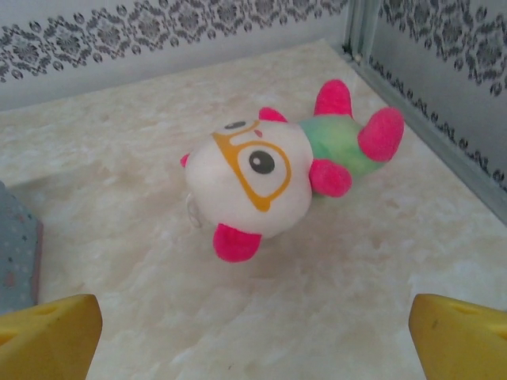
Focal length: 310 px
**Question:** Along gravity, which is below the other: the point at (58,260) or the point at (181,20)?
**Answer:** It's the point at (58,260).

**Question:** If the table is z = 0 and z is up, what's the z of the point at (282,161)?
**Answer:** Its height is 72mm.

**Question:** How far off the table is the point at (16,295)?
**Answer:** It's 27mm up.

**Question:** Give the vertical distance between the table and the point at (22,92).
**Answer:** It's 16mm up.

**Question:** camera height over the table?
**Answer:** It's 250mm up.

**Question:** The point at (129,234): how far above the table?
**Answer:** Its height is 0mm.

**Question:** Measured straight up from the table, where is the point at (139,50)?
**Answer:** Its height is 40mm.

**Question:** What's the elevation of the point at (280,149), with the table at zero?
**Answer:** Its height is 75mm.

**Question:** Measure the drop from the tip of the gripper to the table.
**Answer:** The drop is 157mm.

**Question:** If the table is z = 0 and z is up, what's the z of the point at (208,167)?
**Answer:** Its height is 75mm.

